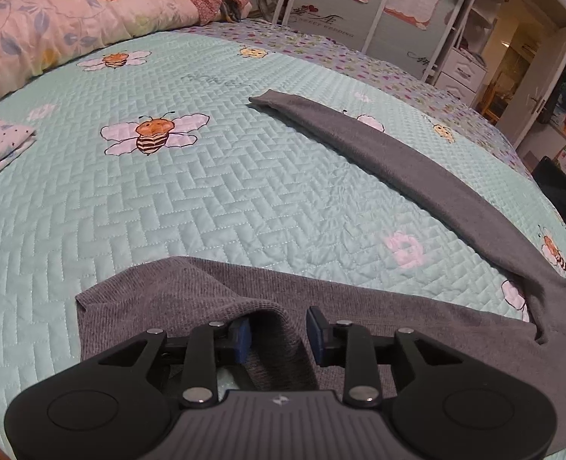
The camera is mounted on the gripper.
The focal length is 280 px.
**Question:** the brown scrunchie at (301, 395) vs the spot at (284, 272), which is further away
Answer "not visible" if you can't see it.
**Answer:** not visible

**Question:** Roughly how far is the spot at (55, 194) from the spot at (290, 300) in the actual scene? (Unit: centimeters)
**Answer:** roughly 25.0cm

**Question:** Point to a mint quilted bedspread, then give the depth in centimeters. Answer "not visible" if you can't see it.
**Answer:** (208, 195), 26.5cm

